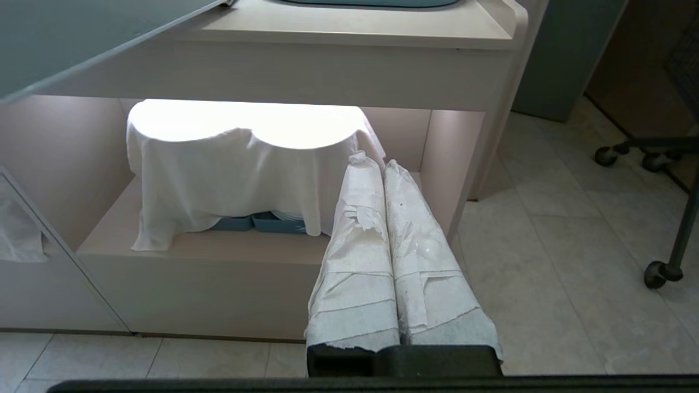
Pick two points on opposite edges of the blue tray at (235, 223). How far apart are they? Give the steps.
Actual size ≈ 9.6 cm
Opposite edges: (214, 225), (253, 222)
Size in the image = √((253 − 214)² + (225 − 222)²) = 39 px
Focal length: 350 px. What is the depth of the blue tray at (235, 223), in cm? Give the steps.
Depth = focal length × actual size ÷ size in the image = 350 × 9.6 ÷ 39 = 86.2 cm
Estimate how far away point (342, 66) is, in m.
0.50
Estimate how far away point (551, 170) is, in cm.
171.7
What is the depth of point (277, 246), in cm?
84.8
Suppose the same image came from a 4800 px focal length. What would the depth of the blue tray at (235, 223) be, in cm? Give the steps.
Depth = focal length × actual size ÷ size in the image = 4800 × 9.6 ÷ 39 = 1181.5 cm
